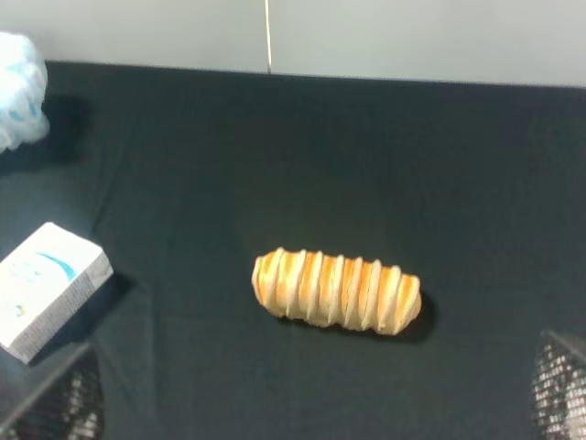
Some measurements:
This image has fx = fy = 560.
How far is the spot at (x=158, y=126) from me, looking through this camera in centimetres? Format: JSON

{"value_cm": 65.8}

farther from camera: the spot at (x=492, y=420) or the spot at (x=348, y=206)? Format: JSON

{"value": "spot at (x=348, y=206)"}

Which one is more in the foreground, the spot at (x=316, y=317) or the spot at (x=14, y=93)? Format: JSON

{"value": "spot at (x=316, y=317)"}

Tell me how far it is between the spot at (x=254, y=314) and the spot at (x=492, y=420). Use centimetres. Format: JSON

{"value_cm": 21.2}

